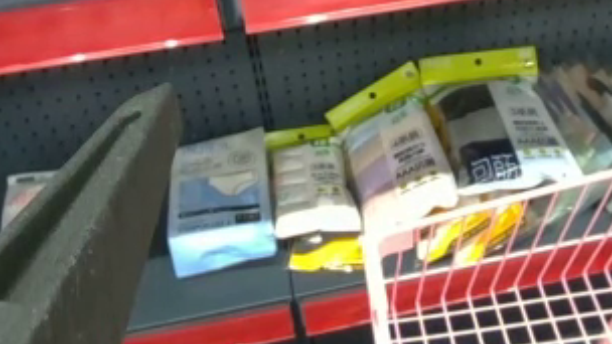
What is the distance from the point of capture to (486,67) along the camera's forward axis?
2.880ft

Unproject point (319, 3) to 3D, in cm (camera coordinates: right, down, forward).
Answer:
(0.9, -11.6, 44.9)

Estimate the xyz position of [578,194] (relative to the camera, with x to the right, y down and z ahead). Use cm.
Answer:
(31.9, 2.6, 75.2)

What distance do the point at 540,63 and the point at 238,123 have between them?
445mm

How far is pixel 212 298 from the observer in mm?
779

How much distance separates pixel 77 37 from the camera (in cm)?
44.9

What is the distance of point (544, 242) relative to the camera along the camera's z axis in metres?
0.753

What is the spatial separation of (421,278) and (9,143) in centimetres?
57.3

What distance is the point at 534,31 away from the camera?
0.903 meters

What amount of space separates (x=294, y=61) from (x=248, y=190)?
0.606 feet

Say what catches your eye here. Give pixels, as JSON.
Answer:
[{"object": "pink cart", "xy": [546, 298]}]

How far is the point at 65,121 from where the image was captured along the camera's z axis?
2.998ft

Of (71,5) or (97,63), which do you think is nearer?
(71,5)

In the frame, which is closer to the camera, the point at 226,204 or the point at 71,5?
the point at 71,5

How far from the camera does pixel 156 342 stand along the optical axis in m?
0.769

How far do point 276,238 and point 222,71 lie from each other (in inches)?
9.37

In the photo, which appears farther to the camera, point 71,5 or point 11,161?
point 11,161

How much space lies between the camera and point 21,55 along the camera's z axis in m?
0.451
